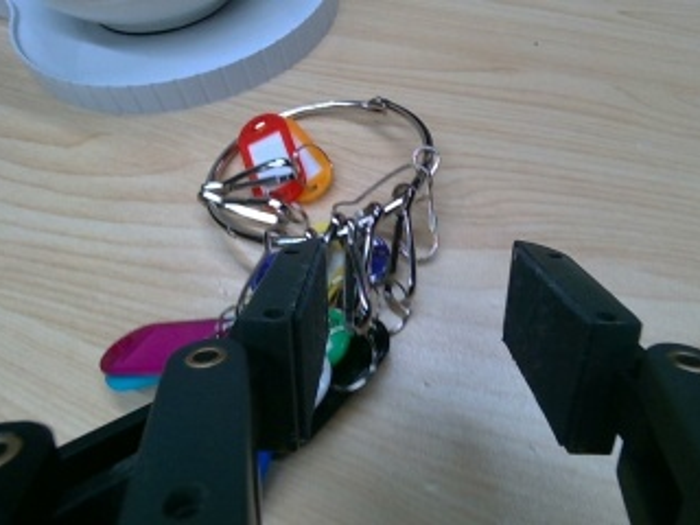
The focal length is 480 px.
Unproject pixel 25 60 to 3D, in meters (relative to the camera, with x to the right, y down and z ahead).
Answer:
(-0.151, -0.095, 0.231)

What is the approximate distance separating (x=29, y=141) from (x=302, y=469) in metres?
0.194

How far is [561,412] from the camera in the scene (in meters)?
0.079

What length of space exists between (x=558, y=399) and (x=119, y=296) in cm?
14.7

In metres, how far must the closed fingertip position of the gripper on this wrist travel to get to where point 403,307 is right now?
0.042

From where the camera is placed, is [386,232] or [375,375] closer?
[375,375]

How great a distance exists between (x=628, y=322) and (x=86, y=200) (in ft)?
0.650

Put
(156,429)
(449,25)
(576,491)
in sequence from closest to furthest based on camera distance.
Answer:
1. (156,429)
2. (576,491)
3. (449,25)

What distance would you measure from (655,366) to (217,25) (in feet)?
0.780

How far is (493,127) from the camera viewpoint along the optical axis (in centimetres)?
19.6

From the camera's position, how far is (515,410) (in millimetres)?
134

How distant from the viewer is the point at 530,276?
0.092 meters

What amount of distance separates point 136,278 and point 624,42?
23.9 centimetres

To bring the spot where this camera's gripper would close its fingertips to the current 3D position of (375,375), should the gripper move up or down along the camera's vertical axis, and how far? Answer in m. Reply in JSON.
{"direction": "down", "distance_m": 0.028}

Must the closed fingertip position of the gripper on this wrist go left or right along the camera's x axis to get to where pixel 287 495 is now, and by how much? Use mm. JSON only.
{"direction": "left", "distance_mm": 33}

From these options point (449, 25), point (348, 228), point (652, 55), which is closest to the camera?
point (348, 228)

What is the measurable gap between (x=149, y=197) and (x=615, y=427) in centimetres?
17.9

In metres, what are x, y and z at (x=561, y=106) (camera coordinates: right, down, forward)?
(0.091, -0.068, 0.199)

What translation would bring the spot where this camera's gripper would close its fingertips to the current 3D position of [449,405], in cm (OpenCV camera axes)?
(1.3, 3.5, 2.5)

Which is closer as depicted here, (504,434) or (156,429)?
(156,429)

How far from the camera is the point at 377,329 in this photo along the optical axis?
0.141 m

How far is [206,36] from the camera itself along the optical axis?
229 mm

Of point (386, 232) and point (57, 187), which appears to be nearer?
point (386, 232)

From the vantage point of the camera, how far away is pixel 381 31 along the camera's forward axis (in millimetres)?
241

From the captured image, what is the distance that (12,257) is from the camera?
0.607ft

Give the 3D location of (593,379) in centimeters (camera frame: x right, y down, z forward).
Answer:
(3.9, 1.9, 7.3)

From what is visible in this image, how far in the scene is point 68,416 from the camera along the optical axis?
0.483 feet
